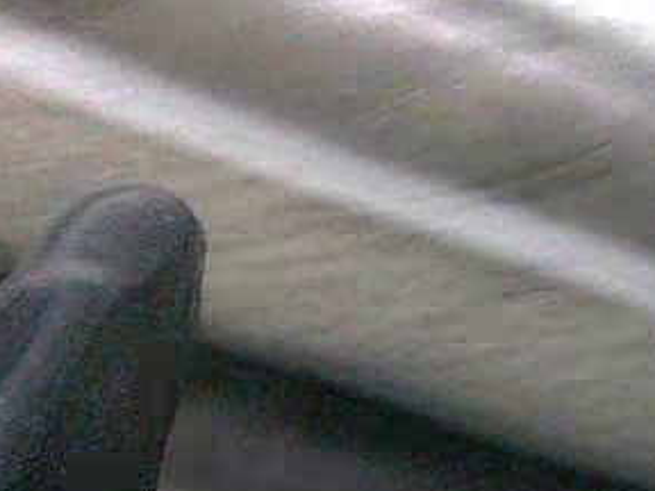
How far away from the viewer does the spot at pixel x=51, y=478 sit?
Depth: 6.7 centimeters.

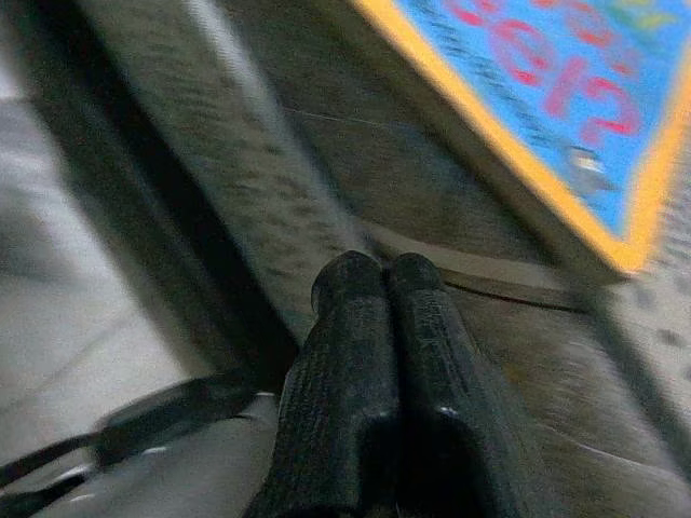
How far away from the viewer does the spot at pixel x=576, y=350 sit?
Depth: 15.3 centimeters.

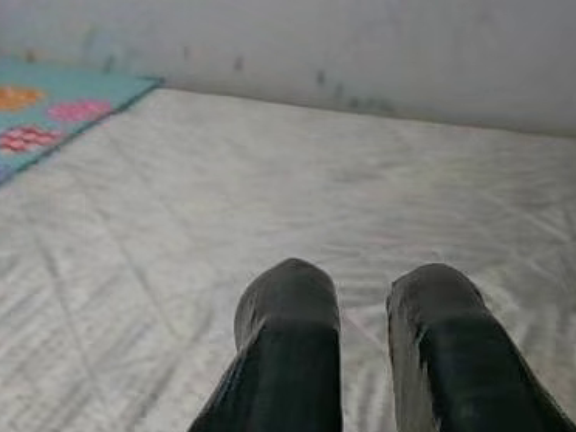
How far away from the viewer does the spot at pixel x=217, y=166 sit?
Depth: 108.5 centimeters.

